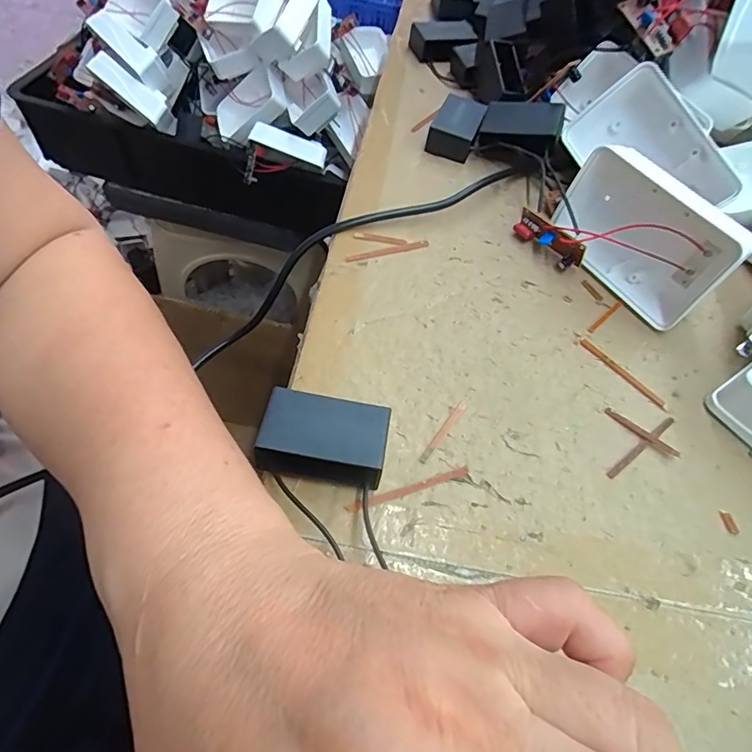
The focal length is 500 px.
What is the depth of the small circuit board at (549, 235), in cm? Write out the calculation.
Endpoints: (519, 220), (581, 263)
Physical size ≈ 4.2 cm
Apparent size = sqrt((581 - 519)^2 + (263 - 220)^2) = 75 px
Distance = focal length * physical size / apparent size = 500 * 4.2 / 75 = 28.0 cm
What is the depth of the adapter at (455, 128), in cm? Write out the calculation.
Endpoints: (467, 97), (443, 157)
Physical size ≈ 4.3 cm
Apparent size = sqrt((467 - 443)^2 + (157 - 97)^2) = 65 px
Distance = focal length * physical size / apparent size = 500 * 4.3 / 65 = 33.1 cm
